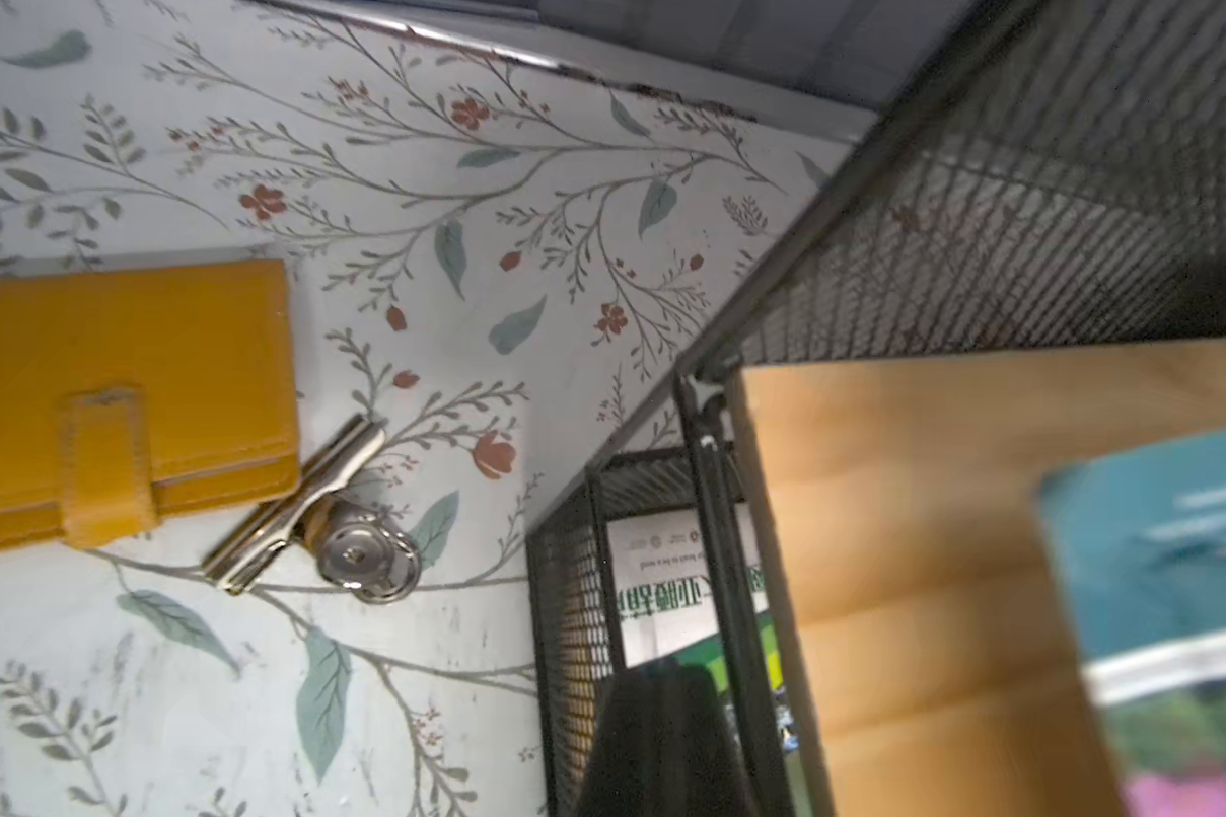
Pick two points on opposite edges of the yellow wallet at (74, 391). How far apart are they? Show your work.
True size ≈ 8.1 cm
Opposite edges: (66, 276), (87, 546)
Size in the image = √((87 - 66)² + (546 - 276)²) = 271 px
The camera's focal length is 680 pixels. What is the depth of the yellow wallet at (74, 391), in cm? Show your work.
Distance from the camera = focal length · true size / size in the image = 680 · 8.1 / 271 = 20.3 cm
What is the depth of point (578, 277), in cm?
30.0
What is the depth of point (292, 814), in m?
0.202
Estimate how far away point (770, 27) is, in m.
0.381
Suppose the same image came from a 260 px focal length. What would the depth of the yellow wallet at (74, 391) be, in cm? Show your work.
Distance from the camera = focal length · true size / size in the image = 260 · 8.1 / 271 = 7.8 cm
